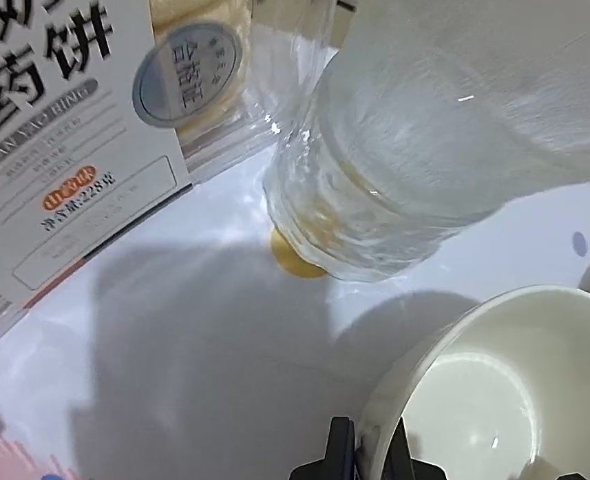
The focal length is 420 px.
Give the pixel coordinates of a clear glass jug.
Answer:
(436,127)

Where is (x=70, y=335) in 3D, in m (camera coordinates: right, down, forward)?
(-0.089, 0.032, 0.147)

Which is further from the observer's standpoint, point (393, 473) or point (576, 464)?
point (576, 464)

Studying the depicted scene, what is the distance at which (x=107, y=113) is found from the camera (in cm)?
11.3

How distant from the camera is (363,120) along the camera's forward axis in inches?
3.78

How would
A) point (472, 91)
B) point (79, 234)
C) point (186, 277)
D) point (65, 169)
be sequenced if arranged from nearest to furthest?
1. point (472, 91)
2. point (65, 169)
3. point (79, 234)
4. point (186, 277)

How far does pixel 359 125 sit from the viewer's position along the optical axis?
9.9 cm

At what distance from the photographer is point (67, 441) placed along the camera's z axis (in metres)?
0.135

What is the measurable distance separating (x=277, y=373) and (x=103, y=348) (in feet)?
0.228

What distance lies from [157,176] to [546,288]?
0.134 m

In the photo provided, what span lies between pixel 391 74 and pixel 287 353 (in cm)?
11.5

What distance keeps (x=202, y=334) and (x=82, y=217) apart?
0.206 ft

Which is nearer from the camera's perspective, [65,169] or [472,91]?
[472,91]

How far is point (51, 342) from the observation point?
144mm

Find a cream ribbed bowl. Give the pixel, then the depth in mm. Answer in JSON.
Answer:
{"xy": [518, 395], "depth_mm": 148}

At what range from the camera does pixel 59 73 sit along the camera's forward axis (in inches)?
3.57

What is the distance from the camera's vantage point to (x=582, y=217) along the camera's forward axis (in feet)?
0.694

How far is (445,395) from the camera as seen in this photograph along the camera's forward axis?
145 millimetres

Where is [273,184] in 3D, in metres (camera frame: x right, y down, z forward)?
(-0.009, -0.021, 0.163)
